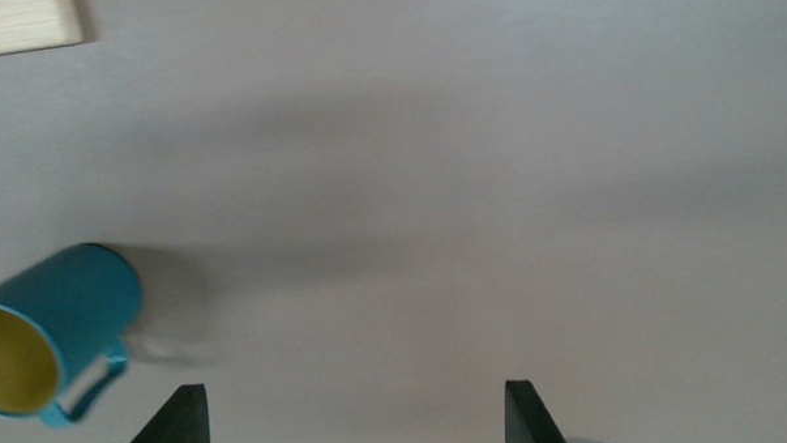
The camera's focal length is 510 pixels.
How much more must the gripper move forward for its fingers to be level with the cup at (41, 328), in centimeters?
approximately 12.2 centimeters

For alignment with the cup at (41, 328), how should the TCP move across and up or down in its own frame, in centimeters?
18.8 centimeters left, 2.4 centimeters down

